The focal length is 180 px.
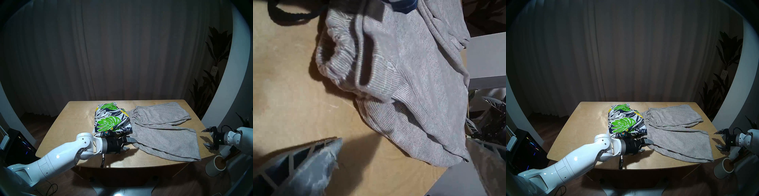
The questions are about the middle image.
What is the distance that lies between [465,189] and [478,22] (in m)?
1.220

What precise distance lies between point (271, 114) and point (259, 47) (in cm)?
3.5

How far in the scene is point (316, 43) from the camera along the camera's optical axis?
0.391 ft

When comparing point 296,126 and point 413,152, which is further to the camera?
point 413,152

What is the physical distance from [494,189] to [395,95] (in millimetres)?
89

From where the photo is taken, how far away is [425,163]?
0.846ft

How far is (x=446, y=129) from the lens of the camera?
0.286 meters

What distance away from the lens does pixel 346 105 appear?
0.458 ft

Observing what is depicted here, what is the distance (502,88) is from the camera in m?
1.163

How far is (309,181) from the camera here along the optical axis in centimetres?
7.9

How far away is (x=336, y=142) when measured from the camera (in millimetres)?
108

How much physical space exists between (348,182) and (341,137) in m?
0.036

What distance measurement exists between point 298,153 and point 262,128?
0.085 feet

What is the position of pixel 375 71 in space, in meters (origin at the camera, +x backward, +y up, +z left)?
(-0.099, 0.015, 0.003)

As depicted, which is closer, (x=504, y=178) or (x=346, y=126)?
(x=504, y=178)

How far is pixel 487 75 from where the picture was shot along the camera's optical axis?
29.32 inches

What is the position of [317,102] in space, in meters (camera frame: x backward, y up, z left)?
(-0.119, -0.003, 0.041)

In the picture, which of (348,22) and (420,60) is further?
(420,60)

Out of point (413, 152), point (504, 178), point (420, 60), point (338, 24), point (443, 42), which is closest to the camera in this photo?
point (504, 178)

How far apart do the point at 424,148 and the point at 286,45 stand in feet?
0.602

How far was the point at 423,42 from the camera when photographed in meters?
0.236

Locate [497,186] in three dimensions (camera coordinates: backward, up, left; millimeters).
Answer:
(-71, -42, -53)

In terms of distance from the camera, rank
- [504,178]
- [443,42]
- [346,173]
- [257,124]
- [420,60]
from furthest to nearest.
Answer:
[443,42] → [420,60] → [346,173] → [257,124] → [504,178]
